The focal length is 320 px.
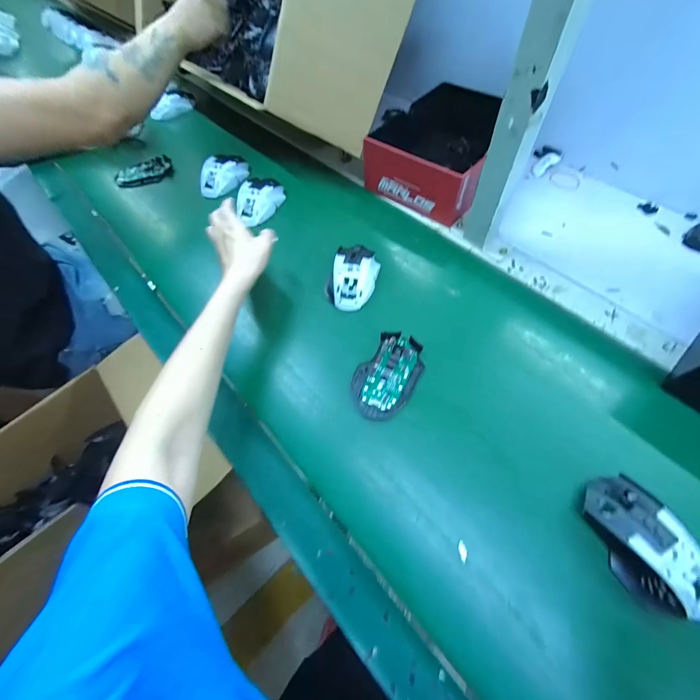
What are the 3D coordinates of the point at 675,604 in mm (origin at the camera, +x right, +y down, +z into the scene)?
(275, 215, 268)

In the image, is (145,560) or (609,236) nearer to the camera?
(145,560)

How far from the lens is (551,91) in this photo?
32.9cm

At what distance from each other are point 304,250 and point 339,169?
234 millimetres

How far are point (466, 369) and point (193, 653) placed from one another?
16.73 inches

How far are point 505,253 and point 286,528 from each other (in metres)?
0.478

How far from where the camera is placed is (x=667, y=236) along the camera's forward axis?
49.0cm

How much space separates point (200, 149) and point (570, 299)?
29.76 inches

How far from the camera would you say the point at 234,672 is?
0.217 meters

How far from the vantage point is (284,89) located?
510 mm

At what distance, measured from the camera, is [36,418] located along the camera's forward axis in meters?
0.597

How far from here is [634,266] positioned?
46.5 centimetres

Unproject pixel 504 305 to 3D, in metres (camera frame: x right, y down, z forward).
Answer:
(0.226, -0.066, 0.467)

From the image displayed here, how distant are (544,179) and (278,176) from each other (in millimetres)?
495

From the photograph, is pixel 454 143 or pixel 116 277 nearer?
pixel 116 277

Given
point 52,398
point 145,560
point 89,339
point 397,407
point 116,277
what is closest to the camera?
point 145,560

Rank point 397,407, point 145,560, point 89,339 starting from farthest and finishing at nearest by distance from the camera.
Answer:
point 89,339, point 397,407, point 145,560

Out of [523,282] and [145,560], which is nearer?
[145,560]

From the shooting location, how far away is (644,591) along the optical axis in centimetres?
27.8

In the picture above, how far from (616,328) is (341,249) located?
0.386 meters

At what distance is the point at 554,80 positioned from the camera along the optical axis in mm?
319

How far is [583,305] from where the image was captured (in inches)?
17.10

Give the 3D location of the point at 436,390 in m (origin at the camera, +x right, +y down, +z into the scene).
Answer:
(0.134, 0.062, 0.490)
